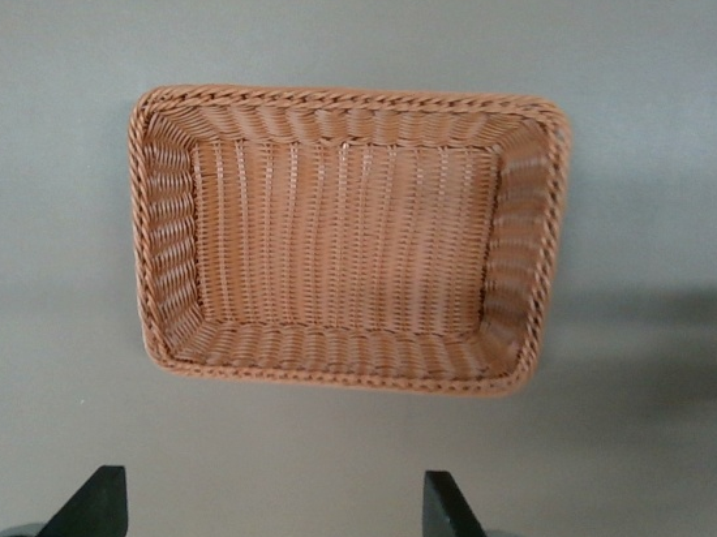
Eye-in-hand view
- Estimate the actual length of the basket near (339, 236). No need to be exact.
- From one end to the other, the basket near (339, 236) is roughly 343 mm.
